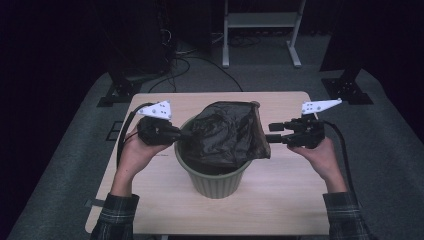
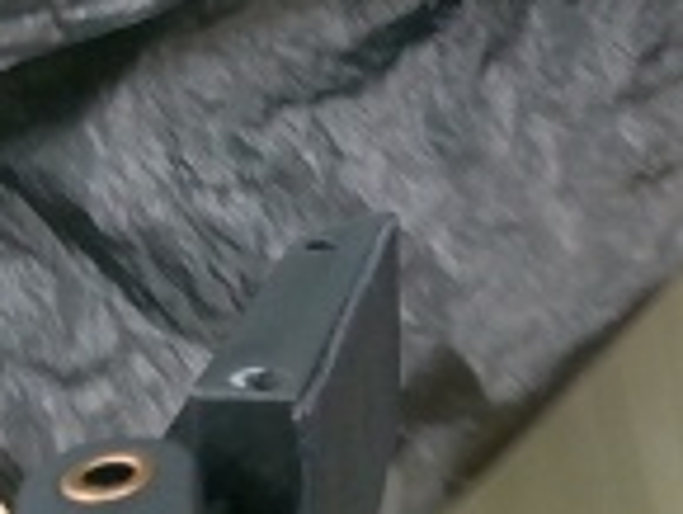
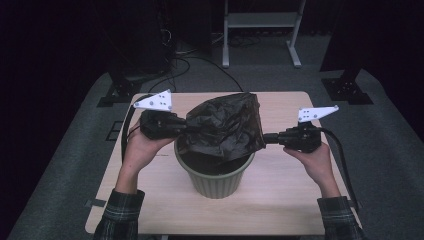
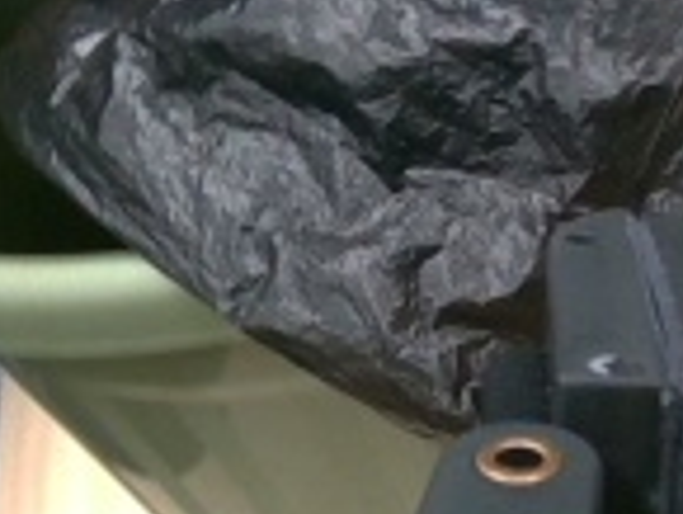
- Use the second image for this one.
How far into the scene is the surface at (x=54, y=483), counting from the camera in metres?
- About 0.069 meters.
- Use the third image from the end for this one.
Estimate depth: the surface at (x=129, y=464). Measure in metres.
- Depth: 0.071 meters.
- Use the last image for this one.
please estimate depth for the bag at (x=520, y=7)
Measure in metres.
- Around 0.117 meters.
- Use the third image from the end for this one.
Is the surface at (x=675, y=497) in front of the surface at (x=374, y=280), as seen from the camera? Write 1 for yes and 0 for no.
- 0
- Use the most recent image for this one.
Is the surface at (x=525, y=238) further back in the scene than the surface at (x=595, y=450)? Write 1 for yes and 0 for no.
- 1
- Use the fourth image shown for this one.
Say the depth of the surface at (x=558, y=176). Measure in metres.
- Around 0.120 meters.
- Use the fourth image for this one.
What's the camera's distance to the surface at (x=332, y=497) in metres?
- Approximately 0.180 meters.
